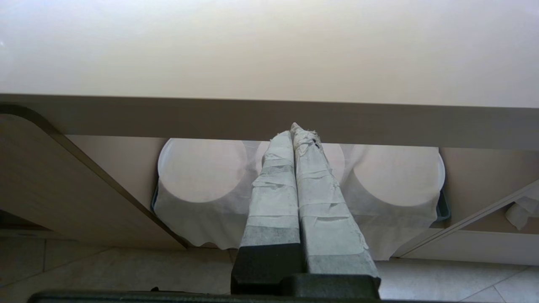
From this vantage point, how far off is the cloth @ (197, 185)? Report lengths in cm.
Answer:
70.7
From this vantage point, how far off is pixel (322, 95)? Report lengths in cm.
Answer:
30.6
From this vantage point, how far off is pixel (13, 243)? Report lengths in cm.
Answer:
109.3
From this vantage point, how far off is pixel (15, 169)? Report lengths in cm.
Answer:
49.3
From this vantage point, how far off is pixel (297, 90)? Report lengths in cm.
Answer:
30.9
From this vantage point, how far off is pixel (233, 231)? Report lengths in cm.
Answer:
77.6
